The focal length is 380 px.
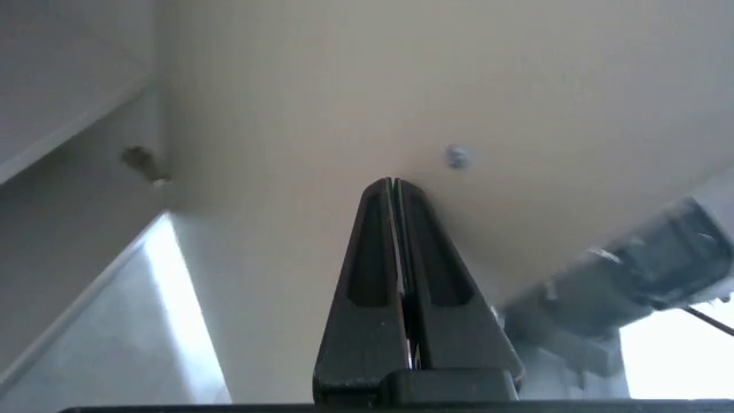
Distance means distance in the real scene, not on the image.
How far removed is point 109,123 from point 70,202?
6.74 inches

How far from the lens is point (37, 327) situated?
0.502 meters

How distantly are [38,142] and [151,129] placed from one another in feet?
0.524

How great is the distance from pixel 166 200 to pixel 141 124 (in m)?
0.148

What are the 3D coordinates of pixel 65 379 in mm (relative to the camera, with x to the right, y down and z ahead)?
(-462, 257, 577)

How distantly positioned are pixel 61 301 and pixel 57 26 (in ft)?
1.188

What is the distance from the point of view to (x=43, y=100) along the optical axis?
373mm

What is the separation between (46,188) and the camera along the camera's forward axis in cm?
59.2

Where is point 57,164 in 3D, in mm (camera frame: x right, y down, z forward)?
(-508, -80, 616)

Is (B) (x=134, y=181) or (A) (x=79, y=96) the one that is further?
(B) (x=134, y=181)

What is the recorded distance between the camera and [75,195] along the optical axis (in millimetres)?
607

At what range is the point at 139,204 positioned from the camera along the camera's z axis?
64.1 centimetres

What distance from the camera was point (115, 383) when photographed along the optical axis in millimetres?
601

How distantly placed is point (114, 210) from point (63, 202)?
0.069 metres

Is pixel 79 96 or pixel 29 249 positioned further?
pixel 29 249

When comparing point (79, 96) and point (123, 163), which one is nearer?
point (79, 96)

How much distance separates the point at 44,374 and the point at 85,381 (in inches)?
2.19

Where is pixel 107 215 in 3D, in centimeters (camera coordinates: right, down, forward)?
(-42.4, 0.4, 61.4)

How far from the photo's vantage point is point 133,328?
651 mm

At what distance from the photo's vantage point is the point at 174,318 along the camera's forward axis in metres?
0.694

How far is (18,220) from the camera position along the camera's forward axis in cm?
55.3
